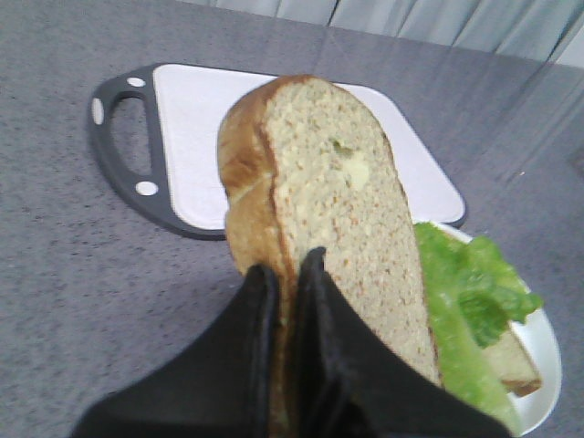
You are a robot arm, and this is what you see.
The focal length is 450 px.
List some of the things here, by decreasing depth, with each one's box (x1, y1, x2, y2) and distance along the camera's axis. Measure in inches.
white cutting board: [115, 64, 465, 230], 17.6 in
white plate: [435, 224, 562, 435], 14.0 in
green lettuce: [415, 223, 542, 435], 12.7 in

